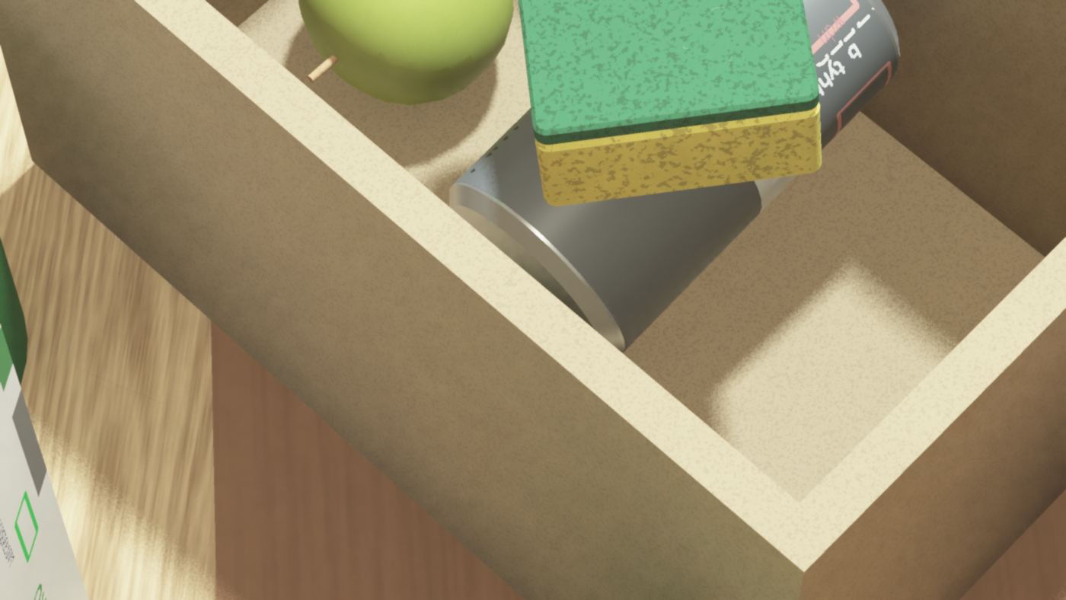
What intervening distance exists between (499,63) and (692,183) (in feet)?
0.592

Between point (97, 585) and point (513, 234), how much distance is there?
17.0 cm

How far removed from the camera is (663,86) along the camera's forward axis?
2.719ft

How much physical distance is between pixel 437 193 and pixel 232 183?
0.434 ft

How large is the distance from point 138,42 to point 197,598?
178 millimetres

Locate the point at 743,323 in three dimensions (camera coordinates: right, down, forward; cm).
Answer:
(6.3, 0.7, 97.2)

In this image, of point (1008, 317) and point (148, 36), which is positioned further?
point (148, 36)

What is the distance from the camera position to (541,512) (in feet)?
2.849

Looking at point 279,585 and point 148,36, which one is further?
point 279,585

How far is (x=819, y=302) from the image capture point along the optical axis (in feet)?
3.201

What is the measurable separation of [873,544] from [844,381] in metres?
0.173

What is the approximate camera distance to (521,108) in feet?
3.303

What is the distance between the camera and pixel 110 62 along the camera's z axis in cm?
87.7

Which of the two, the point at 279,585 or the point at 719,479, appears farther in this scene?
the point at 279,585

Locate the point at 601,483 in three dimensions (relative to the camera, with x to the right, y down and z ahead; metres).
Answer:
(0.017, 0.046, 0.818)

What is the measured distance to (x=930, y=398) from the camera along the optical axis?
0.776m

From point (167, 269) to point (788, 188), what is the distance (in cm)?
19.0

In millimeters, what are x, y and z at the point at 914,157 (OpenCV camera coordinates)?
(117, -44, 999)

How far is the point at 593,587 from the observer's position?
2.887 feet

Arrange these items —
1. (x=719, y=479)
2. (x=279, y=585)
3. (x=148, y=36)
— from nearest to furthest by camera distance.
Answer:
(x=719, y=479) < (x=148, y=36) < (x=279, y=585)

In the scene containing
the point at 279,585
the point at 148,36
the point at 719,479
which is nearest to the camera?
the point at 719,479

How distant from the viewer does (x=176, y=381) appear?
970mm

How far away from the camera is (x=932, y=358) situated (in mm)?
967
